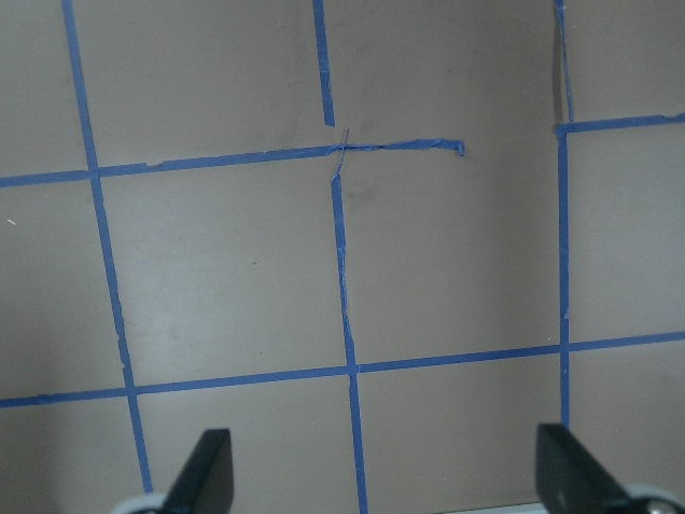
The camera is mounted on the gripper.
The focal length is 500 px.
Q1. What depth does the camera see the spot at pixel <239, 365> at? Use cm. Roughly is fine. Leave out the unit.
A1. 55

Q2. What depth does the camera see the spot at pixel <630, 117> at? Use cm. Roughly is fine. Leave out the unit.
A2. 51

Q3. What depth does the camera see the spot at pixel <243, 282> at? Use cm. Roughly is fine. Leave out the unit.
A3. 53

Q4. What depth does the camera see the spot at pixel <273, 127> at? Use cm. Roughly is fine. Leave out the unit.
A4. 51

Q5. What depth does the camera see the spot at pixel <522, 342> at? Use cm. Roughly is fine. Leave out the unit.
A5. 55

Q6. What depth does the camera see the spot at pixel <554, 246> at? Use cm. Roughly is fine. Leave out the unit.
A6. 54

